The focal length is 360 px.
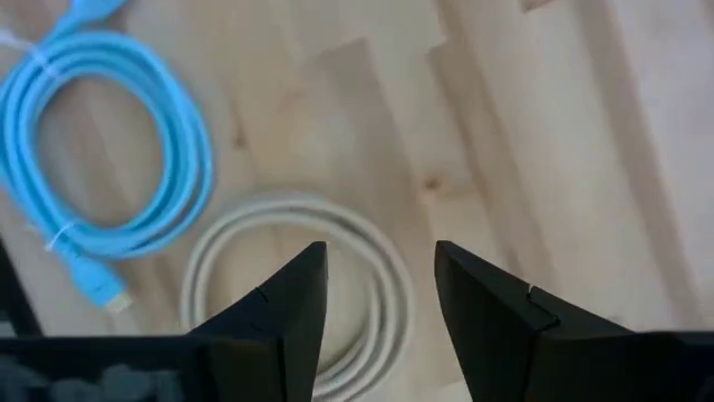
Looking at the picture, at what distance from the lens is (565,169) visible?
0.199 m

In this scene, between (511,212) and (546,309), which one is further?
(511,212)

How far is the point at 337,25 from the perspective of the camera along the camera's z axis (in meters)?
0.204

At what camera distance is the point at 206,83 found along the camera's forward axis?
214 millimetres

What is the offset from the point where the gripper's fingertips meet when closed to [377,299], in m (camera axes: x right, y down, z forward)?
(0.003, 0.040, 0.106)

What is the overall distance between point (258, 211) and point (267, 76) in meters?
0.079

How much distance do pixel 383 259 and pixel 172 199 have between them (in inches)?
5.06

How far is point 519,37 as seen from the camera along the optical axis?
0.639 ft

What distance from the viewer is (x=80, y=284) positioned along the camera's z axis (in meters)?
0.209

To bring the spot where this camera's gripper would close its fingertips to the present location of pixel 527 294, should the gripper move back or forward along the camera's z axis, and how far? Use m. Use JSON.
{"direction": "back", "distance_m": 0.037}

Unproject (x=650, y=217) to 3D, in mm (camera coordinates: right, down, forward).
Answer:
(163, 9, 197)

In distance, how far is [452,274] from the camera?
9.3 centimetres

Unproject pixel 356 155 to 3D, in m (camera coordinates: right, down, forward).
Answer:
(0.001, -0.026, 0.210)

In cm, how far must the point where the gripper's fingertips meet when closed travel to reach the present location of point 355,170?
10.8

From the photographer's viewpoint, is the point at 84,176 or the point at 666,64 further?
the point at 84,176

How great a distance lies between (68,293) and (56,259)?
0.076ft

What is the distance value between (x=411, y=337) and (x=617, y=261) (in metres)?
0.124

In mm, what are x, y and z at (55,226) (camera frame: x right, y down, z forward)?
(-178, 15, 213)

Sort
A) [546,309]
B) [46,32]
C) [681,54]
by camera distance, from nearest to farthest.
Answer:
[546,309], [681,54], [46,32]

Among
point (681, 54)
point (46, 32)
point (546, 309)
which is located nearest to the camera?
point (546, 309)

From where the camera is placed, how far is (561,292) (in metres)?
0.206

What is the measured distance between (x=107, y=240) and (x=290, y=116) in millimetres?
130

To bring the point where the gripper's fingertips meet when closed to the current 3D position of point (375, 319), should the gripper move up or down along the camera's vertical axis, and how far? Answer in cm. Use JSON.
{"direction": "down", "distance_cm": 5.2}

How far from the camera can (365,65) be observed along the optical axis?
8.04 inches

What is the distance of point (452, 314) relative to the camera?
3.71 inches

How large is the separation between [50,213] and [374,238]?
0.636 ft

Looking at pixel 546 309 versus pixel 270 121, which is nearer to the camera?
pixel 546 309
